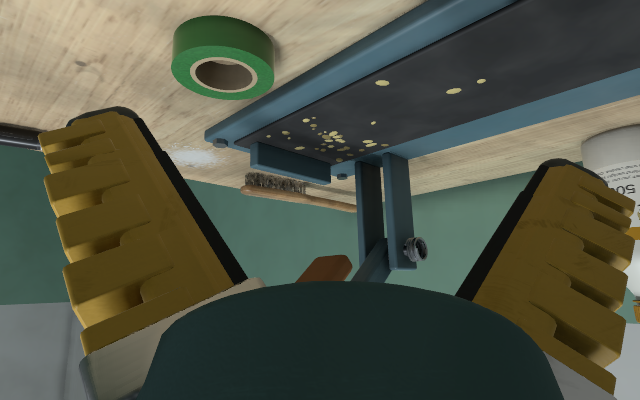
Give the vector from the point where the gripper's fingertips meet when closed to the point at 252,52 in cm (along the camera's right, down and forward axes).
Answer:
(-4.4, -7.6, 9.7)

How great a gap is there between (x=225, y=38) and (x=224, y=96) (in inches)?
2.26

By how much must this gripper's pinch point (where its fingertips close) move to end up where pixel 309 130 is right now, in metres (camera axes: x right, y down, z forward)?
(-0.015, -0.053, 0.212)

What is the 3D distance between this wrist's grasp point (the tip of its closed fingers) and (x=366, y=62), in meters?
0.14

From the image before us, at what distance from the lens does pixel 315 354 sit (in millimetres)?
40

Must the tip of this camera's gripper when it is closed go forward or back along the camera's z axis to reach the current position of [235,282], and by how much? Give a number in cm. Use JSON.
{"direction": "back", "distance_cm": 5.0}

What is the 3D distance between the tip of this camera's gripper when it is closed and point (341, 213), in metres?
0.66

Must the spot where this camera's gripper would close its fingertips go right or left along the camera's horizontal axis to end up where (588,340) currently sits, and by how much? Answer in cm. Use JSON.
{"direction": "right", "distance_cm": 4.0}

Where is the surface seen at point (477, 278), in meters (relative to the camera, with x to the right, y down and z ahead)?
(0.031, 0.016, 0.075)

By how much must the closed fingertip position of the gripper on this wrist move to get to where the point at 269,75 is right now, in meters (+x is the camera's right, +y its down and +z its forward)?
(-0.038, -0.070, 0.119)

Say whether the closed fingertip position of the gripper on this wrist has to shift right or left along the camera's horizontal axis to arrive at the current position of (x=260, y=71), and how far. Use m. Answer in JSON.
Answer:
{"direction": "left", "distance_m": 0.042}

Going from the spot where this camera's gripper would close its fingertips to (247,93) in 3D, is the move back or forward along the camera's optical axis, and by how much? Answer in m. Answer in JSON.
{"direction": "forward", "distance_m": 0.140}

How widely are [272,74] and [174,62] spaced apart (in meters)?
0.06

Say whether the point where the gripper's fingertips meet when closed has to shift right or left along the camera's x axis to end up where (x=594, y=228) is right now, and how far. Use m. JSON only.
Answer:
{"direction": "right", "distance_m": 0.056}

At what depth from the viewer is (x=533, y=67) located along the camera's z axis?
0.24 m

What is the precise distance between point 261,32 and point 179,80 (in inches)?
2.41

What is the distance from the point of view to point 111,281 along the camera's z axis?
6.2 cm

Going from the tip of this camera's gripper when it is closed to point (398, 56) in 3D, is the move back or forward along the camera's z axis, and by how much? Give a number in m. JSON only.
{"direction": "forward", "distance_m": 0.115}

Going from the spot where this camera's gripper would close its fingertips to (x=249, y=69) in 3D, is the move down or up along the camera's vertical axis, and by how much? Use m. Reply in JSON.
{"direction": "up", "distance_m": 0.071}

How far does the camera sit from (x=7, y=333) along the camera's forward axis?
1.83 meters
